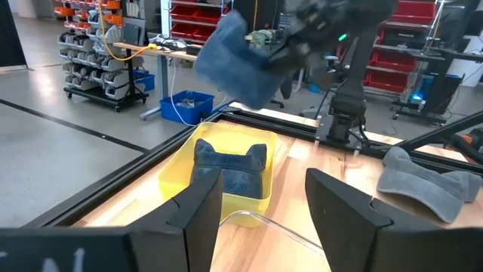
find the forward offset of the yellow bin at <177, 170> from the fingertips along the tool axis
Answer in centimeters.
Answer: 30.1 centimeters
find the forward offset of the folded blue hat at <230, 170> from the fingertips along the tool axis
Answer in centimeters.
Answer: 20.3 centimeters
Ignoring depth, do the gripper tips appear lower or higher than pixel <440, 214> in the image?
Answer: higher
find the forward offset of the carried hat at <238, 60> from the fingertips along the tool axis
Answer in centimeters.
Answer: 33.0 centimeters
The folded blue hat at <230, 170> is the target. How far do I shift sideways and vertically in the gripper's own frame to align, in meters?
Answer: left: 0.029 meters, then down: 0.100 meters
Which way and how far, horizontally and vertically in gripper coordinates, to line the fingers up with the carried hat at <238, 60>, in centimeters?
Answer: left: 2.0 centimeters, then up: 3.8 centimeters
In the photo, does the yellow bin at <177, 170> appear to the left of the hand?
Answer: yes
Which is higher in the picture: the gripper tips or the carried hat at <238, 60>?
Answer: the carried hat at <238, 60>
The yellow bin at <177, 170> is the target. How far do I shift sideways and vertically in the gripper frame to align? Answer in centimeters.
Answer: left: 13.1 centimeters, then down: 15.1 centimeters
